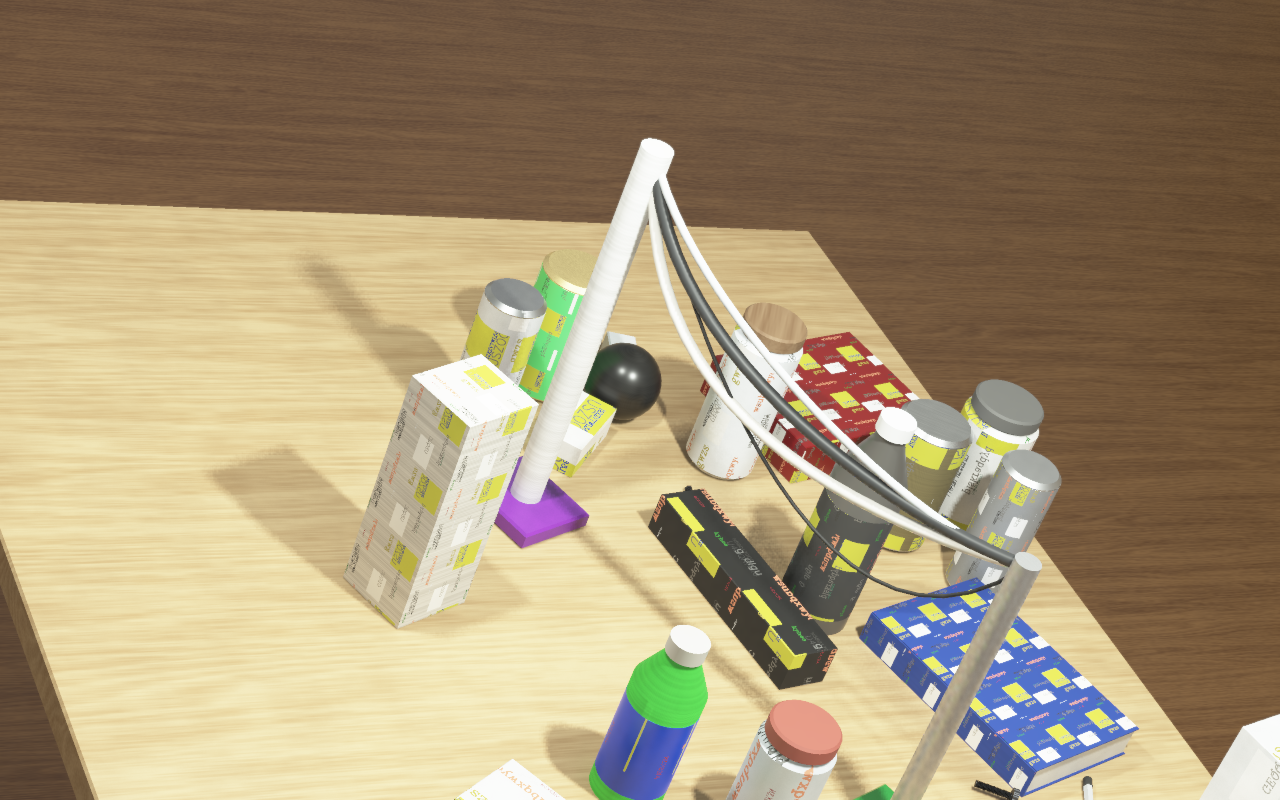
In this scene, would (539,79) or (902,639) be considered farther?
(539,79)

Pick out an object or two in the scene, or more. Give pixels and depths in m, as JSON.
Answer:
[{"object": "box", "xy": [742, 588], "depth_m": 2.248}, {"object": "bottle", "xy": [654, 720], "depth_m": 1.997}]

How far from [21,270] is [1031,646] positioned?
889 millimetres

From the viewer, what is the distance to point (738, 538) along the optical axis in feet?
7.548

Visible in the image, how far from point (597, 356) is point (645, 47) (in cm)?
230.4

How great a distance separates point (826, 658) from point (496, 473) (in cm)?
32.2

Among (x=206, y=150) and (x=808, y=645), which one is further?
(x=206, y=150)

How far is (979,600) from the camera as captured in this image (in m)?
2.355

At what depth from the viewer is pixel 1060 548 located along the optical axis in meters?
3.855

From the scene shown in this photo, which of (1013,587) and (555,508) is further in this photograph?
(555,508)

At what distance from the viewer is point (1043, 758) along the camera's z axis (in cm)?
221.0

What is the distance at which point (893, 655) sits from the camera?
2283 millimetres

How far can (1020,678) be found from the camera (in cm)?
228.5

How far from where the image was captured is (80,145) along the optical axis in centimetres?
387.5

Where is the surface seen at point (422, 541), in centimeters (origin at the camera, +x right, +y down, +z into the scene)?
(-16.0, 10.4, 208.6)

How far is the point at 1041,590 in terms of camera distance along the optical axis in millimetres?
2449

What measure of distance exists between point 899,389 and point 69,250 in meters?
0.745

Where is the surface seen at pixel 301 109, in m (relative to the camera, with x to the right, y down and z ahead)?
(-0.495, -0.425, 4.144)
